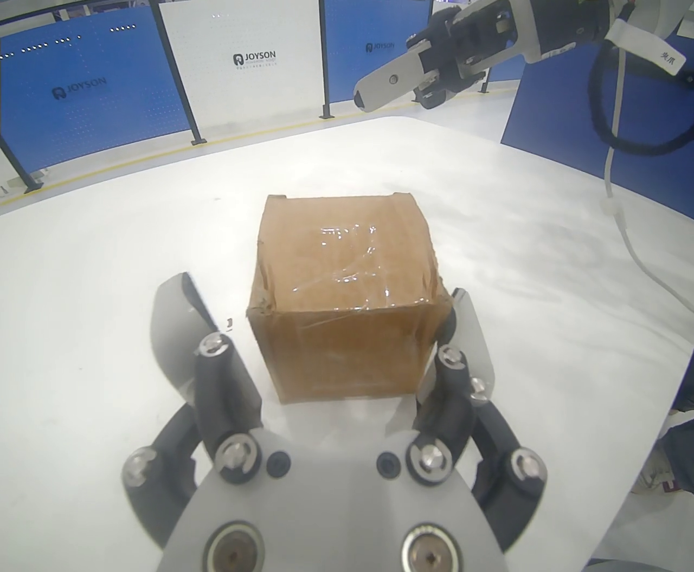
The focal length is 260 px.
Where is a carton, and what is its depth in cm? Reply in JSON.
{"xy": [342, 293], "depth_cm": 9.6}
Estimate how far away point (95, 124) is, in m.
2.139
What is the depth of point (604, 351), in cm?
16.0
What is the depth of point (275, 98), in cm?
273.0
